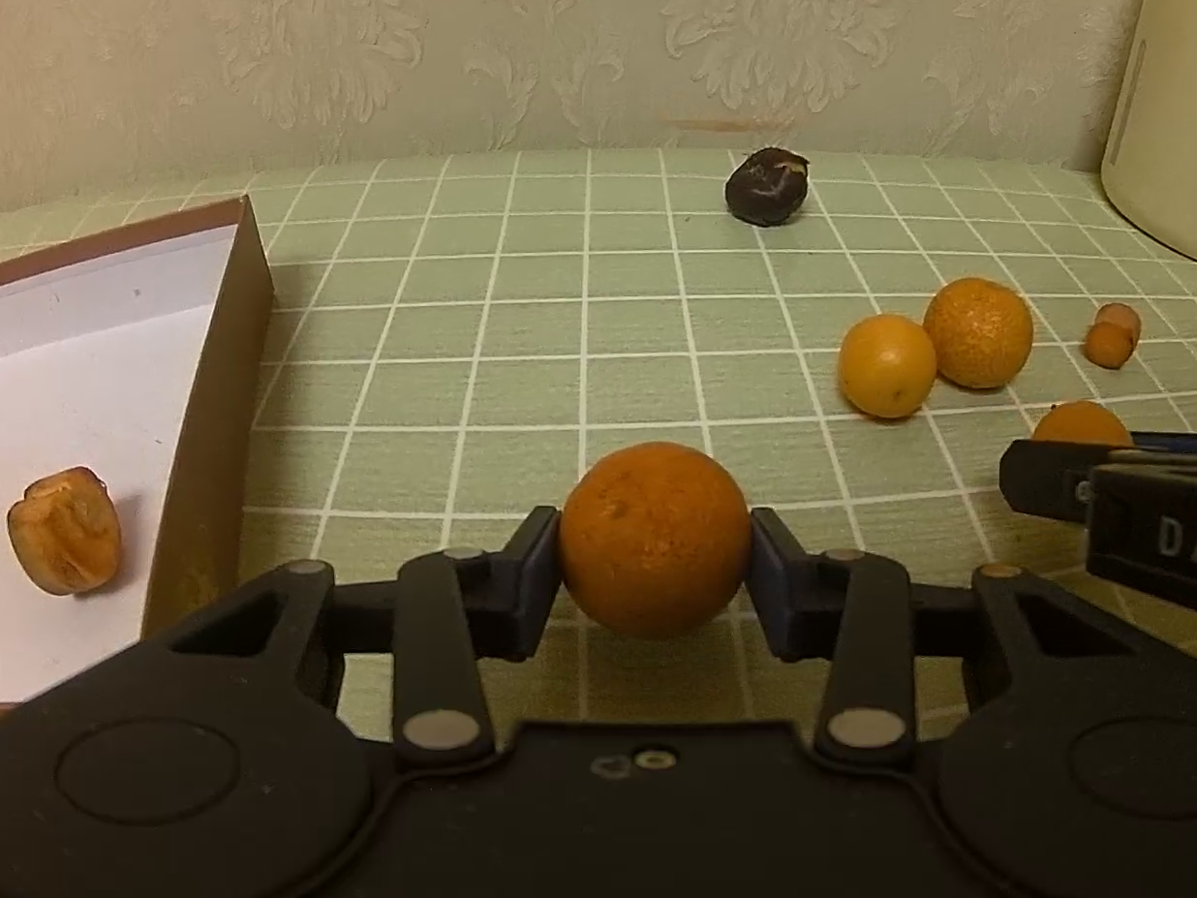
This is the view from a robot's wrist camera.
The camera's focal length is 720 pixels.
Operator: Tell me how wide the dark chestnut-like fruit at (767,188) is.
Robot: Just about 0.038 m.
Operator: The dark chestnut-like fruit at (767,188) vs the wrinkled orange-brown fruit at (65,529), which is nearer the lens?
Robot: The closer one is the wrinkled orange-brown fruit.
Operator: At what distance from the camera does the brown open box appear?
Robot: Its depth is about 0.202 m.
